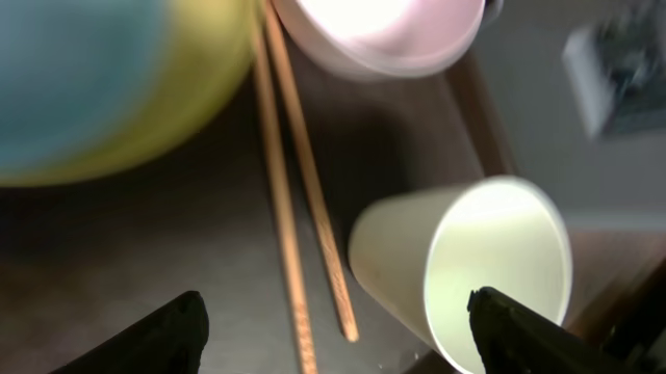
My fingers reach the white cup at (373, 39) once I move 1 inch to the right, 2 inches up and 6 inches forward.
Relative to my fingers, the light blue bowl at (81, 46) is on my left.
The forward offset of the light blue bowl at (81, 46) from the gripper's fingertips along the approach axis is 3 inches.
